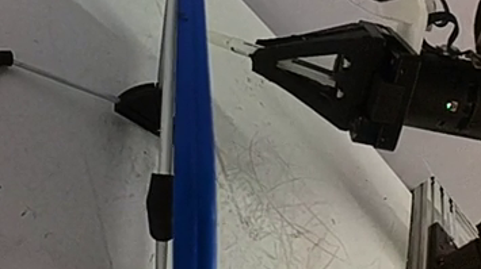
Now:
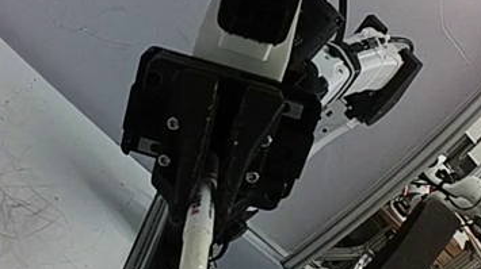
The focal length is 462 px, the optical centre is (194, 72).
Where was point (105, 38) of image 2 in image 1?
[375, 11]
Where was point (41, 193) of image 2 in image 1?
[317, 214]
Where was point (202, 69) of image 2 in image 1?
moved
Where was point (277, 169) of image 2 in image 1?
moved
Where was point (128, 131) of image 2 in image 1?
moved
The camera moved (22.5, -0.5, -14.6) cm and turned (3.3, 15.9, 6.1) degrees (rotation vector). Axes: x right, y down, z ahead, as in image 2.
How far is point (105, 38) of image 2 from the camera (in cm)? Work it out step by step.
Match in image 1: (375, 11)
Lens distortion: too large to triangulate
Depth by eye ≈ 80.5 cm
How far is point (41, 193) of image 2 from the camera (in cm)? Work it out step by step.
Match in image 1: (317, 214)
Lens distortion: too large to triangulate
Depth by eye ≈ 59.3 cm
